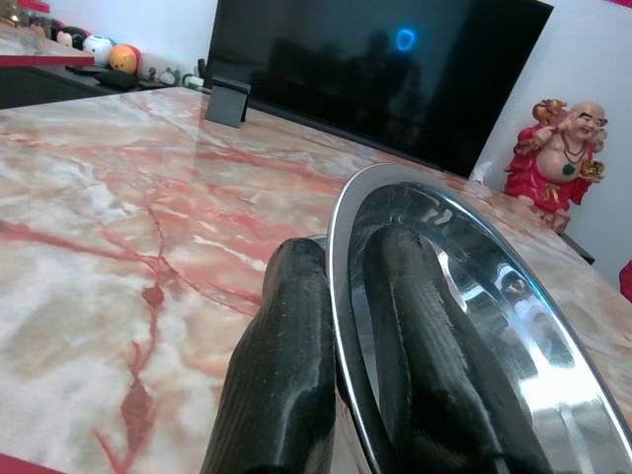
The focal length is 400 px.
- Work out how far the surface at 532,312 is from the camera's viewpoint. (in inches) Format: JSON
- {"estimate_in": 7.1}
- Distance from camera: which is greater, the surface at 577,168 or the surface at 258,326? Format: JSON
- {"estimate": "surface at 577,168"}
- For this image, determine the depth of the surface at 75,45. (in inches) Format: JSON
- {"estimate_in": 60.3}
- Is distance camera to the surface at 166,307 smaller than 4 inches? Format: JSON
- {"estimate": false}
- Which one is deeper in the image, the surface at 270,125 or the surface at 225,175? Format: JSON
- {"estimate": "surface at 270,125"}
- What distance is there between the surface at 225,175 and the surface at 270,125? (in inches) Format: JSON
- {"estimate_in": 14.5}
